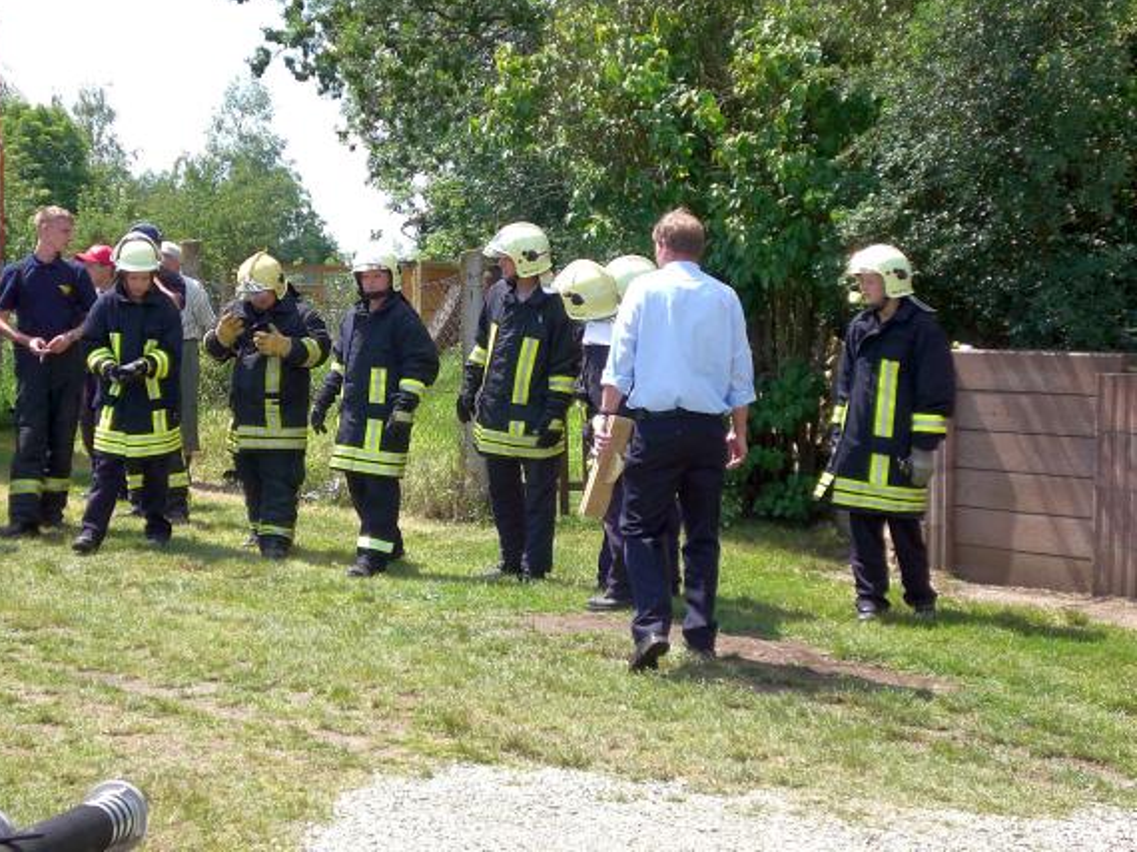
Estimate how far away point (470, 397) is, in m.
11.69
